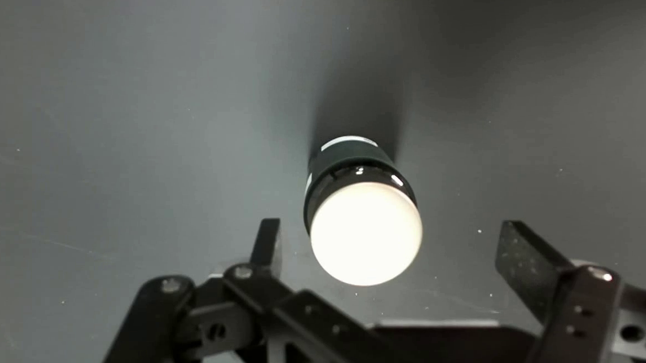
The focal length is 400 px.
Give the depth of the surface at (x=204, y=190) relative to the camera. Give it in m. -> ~0.313 metres
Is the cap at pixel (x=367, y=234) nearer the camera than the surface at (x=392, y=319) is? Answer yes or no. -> yes
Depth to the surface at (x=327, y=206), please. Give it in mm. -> ~196 millimetres
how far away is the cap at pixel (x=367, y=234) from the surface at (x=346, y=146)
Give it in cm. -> ~8.4 centimetres
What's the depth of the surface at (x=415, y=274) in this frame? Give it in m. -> ~0.337 metres
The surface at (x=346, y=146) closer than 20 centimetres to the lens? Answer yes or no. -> no
